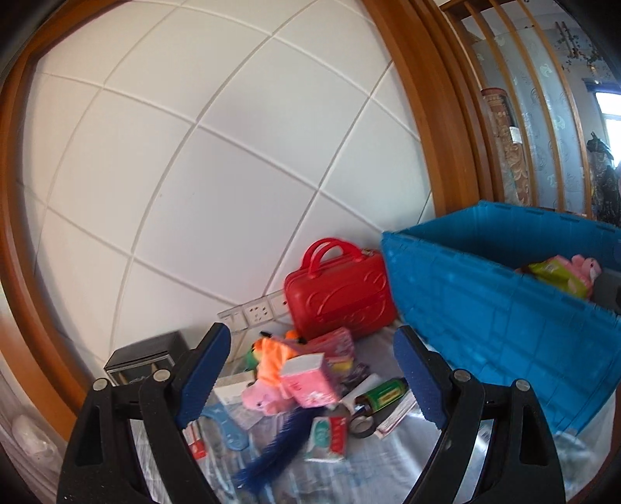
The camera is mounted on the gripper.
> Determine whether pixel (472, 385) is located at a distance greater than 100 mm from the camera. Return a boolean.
False
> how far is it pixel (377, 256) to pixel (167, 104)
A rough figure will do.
744 mm.
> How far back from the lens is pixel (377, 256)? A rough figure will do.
621 mm.
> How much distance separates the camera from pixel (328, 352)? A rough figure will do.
547 mm.
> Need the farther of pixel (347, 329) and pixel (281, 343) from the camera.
Pixel (347, 329).
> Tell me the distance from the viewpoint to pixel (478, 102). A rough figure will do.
669 mm.
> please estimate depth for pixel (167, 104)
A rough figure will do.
482 mm.
